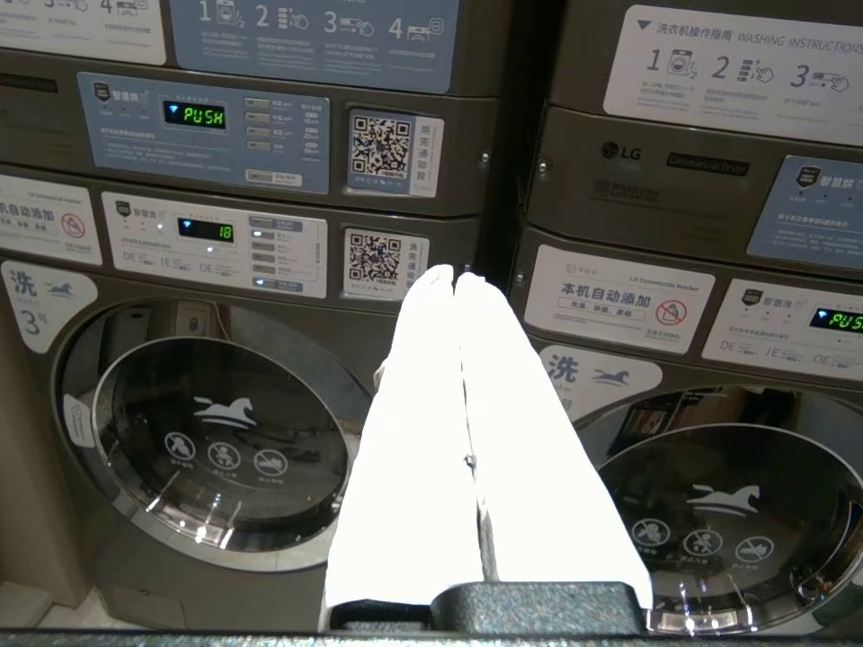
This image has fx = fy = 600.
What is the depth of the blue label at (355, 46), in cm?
60.4
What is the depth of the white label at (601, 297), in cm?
66.3
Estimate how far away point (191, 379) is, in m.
0.868
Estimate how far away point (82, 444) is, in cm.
95.9
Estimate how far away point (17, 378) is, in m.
0.954
